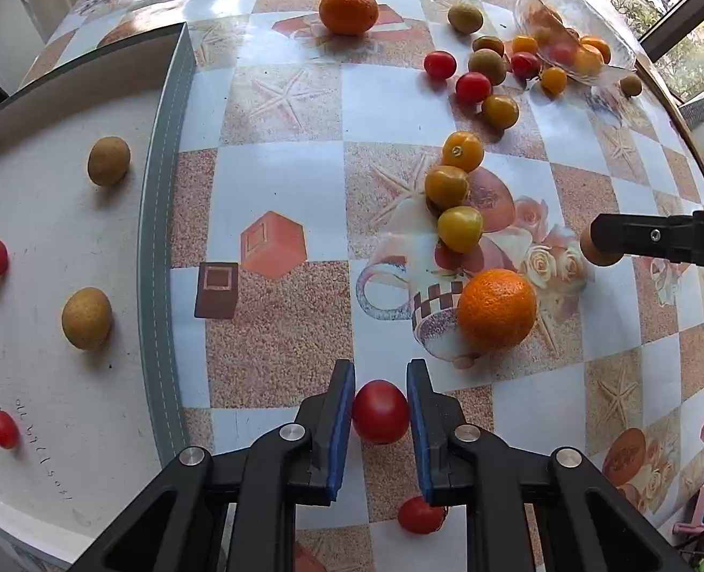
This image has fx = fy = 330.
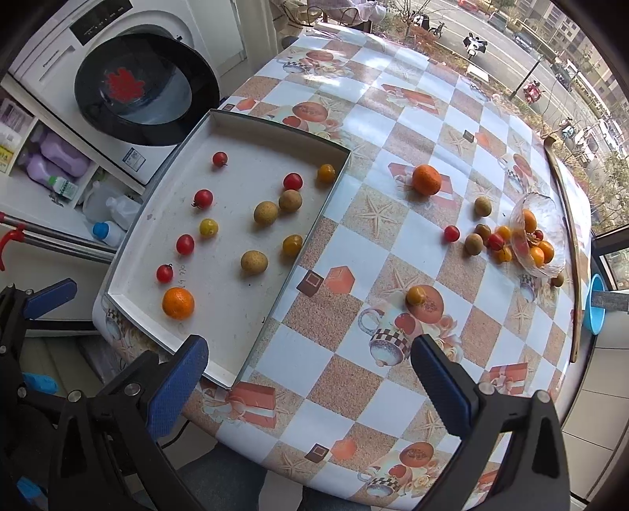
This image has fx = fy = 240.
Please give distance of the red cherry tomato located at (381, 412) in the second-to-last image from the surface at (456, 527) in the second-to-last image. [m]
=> 0.093 meters.
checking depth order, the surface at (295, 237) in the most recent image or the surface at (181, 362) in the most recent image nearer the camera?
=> The surface at (181, 362) in the most recent image.
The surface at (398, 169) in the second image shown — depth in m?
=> 0.281 meters.
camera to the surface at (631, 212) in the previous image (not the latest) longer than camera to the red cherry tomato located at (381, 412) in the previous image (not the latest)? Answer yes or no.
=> Yes.
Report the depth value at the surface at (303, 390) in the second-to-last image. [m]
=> 0.138 meters.
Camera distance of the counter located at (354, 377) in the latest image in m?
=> 0.246 meters.
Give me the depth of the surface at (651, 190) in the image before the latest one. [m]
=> 0.191 meters.
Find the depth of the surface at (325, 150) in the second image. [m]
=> 0.267 meters.
